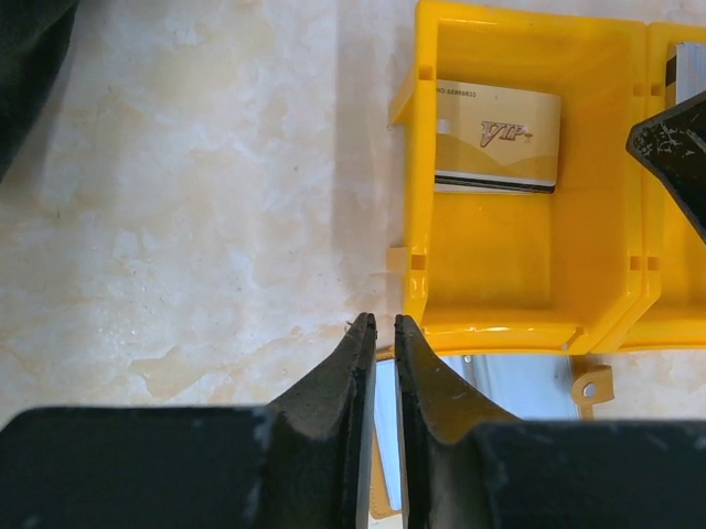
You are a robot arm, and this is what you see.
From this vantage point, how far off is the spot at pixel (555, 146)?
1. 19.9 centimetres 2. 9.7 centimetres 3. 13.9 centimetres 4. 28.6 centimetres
4
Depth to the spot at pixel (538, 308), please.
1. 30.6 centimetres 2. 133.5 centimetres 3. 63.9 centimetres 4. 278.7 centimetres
1
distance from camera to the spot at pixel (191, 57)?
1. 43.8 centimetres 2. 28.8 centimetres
2
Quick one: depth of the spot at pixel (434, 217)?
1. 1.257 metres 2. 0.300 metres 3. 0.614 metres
2
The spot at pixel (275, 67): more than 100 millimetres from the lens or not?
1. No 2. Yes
2
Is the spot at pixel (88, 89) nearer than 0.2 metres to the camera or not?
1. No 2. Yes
1
